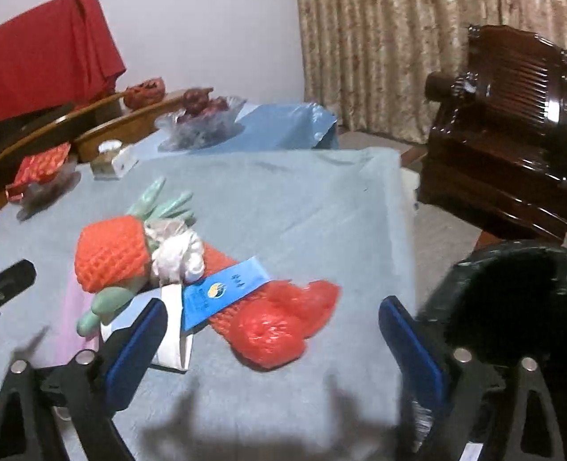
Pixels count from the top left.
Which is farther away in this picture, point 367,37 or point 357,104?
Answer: point 357,104
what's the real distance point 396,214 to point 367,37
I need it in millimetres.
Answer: 2099
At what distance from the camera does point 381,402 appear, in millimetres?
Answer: 149
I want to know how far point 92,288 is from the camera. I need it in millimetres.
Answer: 182
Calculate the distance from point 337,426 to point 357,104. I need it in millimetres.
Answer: 2350
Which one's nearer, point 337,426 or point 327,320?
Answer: point 337,426
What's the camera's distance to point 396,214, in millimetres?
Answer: 287
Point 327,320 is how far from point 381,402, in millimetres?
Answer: 82
